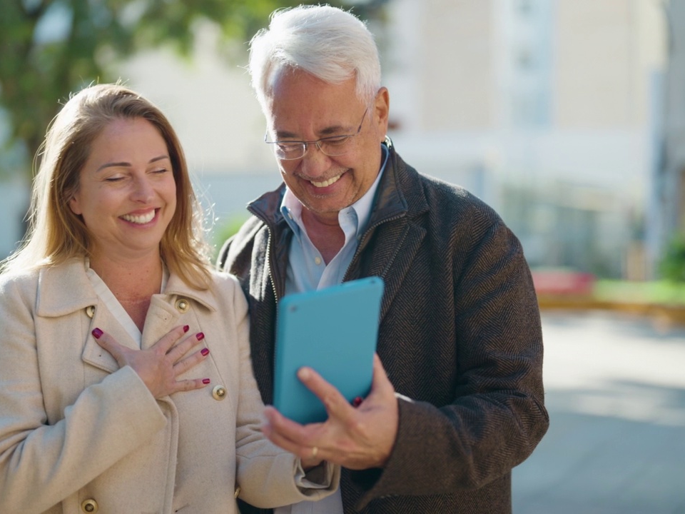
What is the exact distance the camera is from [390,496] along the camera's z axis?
95.0 inches

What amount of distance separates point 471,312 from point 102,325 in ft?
3.02

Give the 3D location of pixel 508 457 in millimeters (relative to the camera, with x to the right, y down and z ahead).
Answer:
(382, 463, 2233)

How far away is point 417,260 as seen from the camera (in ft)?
8.11

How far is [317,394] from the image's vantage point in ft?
6.15

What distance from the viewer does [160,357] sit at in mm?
2362

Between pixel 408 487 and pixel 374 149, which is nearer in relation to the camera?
pixel 408 487

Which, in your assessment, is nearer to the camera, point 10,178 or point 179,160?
point 179,160

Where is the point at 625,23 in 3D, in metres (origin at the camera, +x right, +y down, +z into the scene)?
(11.09, -9.16, 38.06)

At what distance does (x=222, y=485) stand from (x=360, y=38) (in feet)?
3.88

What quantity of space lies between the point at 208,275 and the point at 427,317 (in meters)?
0.63

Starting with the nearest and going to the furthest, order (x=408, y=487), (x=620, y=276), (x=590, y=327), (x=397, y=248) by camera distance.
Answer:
1. (x=408, y=487)
2. (x=397, y=248)
3. (x=590, y=327)
4. (x=620, y=276)

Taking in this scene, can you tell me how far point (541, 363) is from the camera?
237 cm

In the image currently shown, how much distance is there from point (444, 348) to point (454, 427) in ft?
0.98

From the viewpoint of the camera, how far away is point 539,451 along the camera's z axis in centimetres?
697

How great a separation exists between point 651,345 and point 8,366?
12138mm

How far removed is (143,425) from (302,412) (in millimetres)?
514

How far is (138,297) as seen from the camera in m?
2.55

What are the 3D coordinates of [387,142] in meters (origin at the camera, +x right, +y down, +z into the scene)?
(0.13, -0.33, 2.77)

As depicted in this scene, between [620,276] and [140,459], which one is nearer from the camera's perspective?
[140,459]

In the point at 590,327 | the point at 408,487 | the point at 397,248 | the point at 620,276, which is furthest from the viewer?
the point at 620,276

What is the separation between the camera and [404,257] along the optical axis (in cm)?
246

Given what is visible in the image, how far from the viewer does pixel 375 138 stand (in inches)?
101
